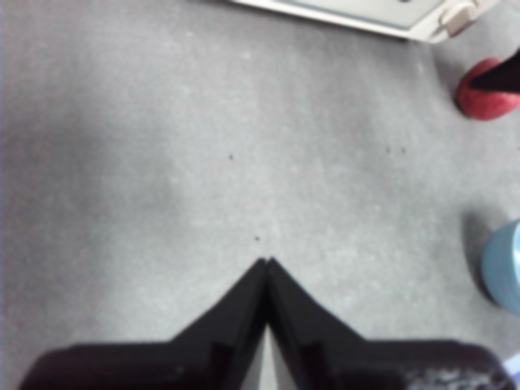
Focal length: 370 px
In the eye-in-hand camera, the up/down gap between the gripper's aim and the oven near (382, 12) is 0.115 m up.
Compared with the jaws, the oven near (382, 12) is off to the right.
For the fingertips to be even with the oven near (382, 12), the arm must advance 0.308 m.
